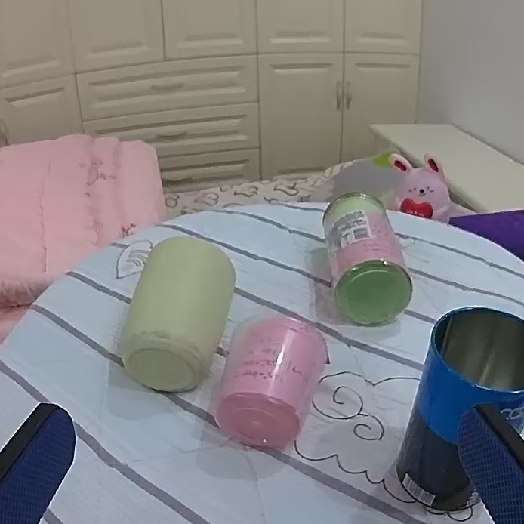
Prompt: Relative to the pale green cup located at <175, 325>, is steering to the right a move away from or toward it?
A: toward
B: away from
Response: B

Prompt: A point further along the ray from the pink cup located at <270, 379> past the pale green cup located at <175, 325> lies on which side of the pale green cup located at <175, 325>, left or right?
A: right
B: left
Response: B

